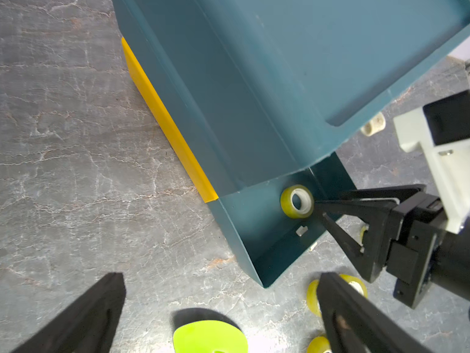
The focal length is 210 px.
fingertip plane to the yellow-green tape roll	20cm
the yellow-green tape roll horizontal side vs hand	Right
